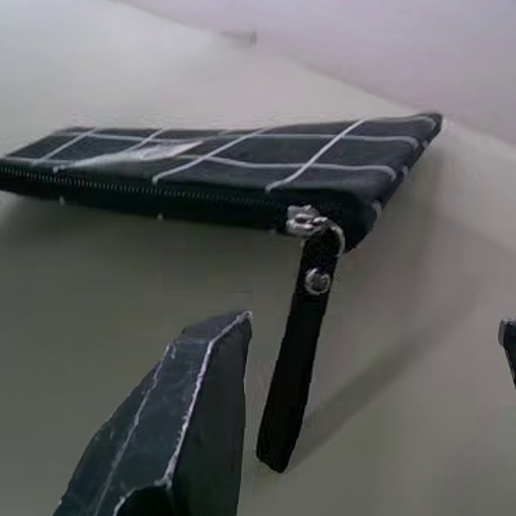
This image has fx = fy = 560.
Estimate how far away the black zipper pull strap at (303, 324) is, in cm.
14.9
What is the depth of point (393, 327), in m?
0.168
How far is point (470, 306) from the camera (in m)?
0.168
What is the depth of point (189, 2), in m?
0.378
